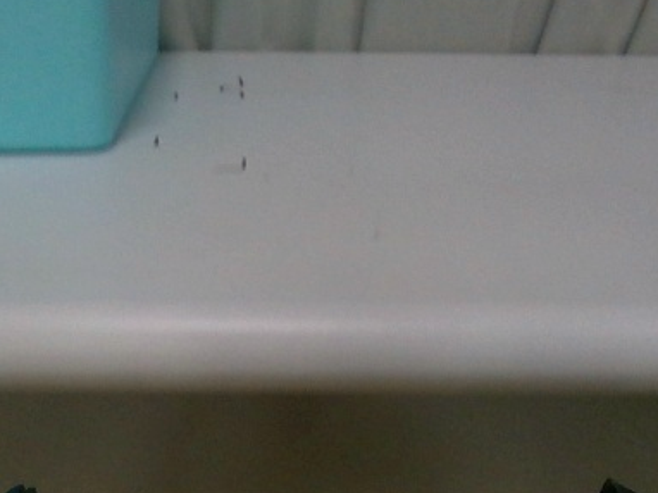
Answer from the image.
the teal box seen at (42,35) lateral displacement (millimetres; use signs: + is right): -104
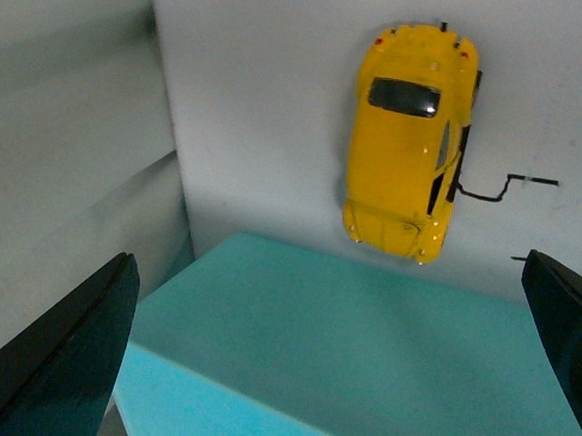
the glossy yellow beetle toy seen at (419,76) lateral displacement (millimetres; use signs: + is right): 43
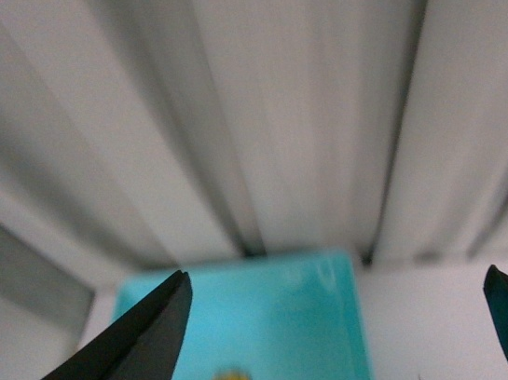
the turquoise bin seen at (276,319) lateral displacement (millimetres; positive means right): -34
